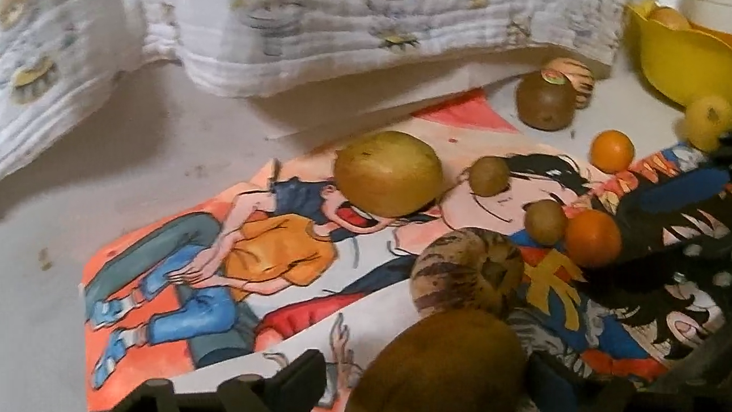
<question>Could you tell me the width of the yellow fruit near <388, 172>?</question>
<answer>6.5 cm.</answer>
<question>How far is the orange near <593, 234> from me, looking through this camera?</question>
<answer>21.3 cm.</answer>
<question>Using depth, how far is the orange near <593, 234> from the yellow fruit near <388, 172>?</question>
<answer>12.1 cm.</answer>
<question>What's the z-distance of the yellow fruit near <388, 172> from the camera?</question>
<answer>24.3 cm.</answer>
